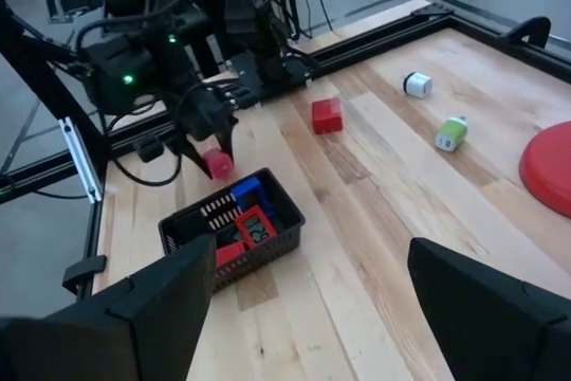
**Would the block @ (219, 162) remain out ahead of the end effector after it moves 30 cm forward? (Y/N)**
Y.

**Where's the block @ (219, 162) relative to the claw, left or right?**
left

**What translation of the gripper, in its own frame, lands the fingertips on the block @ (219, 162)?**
Left by 10.3 cm, then down by 8.2 cm, then forward by 39.7 cm.

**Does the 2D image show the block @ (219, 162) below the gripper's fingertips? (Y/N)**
N.

